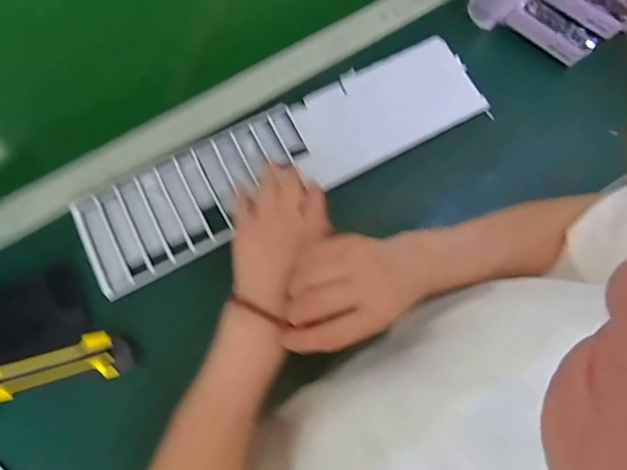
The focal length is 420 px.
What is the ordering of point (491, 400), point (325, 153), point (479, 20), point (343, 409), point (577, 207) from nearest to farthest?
point (491, 400) < point (343, 409) < point (577, 207) < point (325, 153) < point (479, 20)

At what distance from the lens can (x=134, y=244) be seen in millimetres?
433

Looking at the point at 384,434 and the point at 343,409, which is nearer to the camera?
the point at 384,434

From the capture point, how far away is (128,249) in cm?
43.1

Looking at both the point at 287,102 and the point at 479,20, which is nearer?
the point at 287,102

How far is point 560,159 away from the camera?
1.827 ft

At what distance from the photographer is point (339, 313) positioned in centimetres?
31.1

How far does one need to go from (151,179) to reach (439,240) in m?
0.306

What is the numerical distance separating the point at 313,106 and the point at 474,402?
348 mm

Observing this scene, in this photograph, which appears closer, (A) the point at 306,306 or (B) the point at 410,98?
(A) the point at 306,306

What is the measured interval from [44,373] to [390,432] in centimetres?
32.9

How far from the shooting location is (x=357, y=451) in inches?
10.52

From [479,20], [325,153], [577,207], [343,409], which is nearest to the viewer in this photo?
[343,409]

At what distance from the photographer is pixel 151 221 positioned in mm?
442

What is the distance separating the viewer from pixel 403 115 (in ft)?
1.646

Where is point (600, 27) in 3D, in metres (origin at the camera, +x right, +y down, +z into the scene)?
(0.345, -0.252, 0.538)

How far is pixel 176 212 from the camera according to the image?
1.464ft

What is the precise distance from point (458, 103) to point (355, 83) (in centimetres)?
12.4

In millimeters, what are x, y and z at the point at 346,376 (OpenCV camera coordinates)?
(26, 116, 348)

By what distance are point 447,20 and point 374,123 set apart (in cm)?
16.5

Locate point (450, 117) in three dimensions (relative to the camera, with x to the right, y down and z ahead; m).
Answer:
(0.159, -0.138, 0.506)

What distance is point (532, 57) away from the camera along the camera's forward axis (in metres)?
0.544

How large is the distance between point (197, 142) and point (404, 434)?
0.354m
